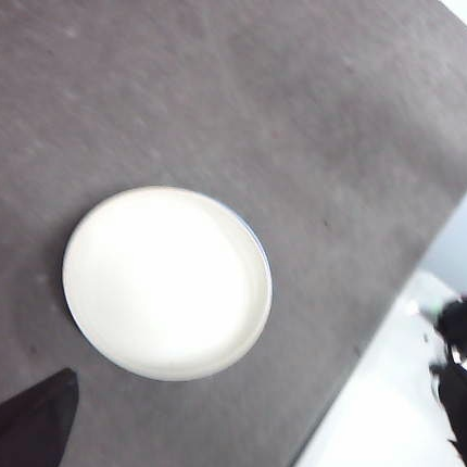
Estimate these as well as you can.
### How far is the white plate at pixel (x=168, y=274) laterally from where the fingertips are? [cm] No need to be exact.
Measured sideways from the fingers, the position of the white plate at pixel (x=168, y=274) is 10 centimetres to the left.

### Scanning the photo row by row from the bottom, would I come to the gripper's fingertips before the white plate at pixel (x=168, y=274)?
Yes.

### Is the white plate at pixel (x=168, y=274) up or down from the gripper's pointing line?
For pointing at the white plate at pixel (x=168, y=274), the required vertical shift in the gripper frame is down.

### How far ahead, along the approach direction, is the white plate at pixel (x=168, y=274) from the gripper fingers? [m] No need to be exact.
Along the gripper's pointing direction, the white plate at pixel (x=168, y=274) lies ahead of the fingertips by 0.36 metres.

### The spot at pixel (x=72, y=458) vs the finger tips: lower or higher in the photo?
In the photo, the spot at pixel (x=72, y=458) appears lower than the finger tips.

